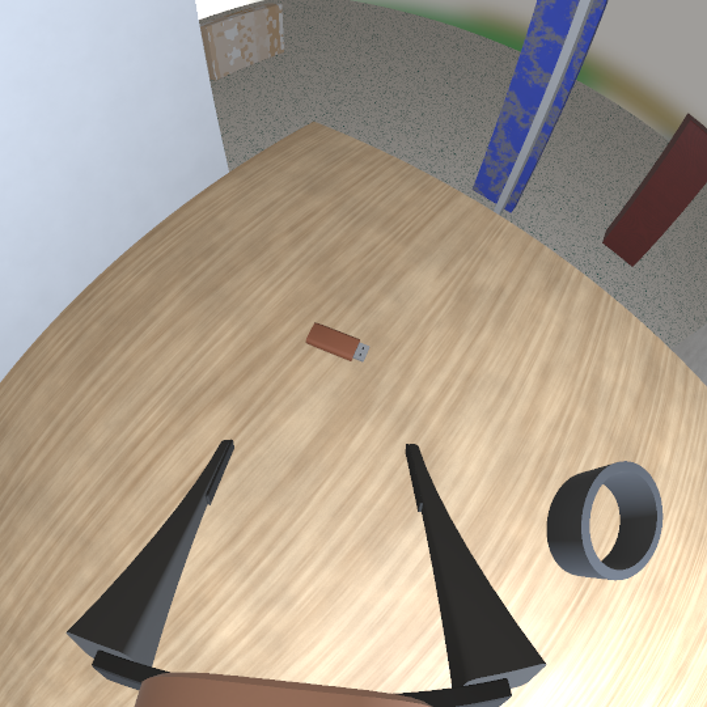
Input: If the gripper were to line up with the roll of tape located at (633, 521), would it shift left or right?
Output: Right.
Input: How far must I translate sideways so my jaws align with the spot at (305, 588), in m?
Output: 0.015 m left.
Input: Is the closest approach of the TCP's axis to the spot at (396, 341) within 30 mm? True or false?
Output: False.
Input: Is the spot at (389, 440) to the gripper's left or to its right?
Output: Right.
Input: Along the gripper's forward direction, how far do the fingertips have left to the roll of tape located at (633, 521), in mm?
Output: 25 mm.
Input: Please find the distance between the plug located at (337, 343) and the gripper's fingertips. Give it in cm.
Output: 14.2 cm.
